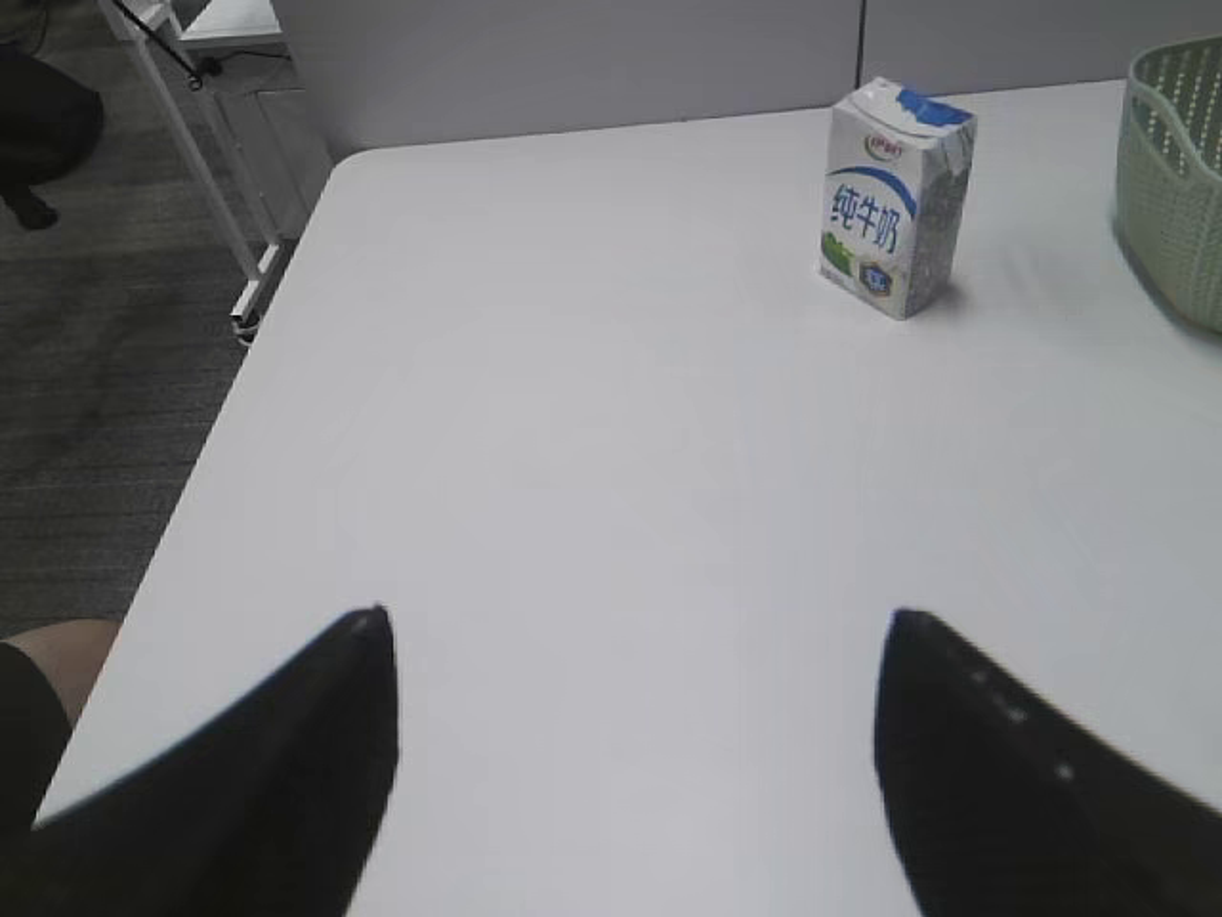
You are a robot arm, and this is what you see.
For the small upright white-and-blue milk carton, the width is 0.067 metres.
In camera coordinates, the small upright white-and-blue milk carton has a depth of 0.444 metres.
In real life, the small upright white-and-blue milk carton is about 0.110 metres long.
